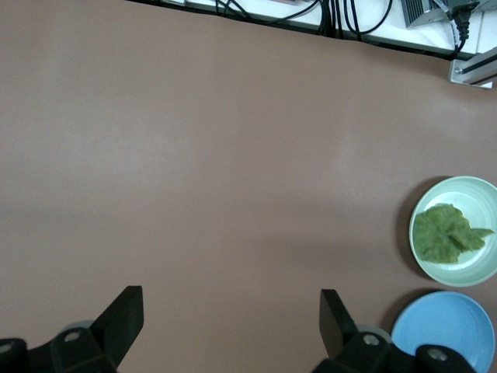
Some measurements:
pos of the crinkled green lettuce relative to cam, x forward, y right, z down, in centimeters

[54.2, 35.2, 8.2]

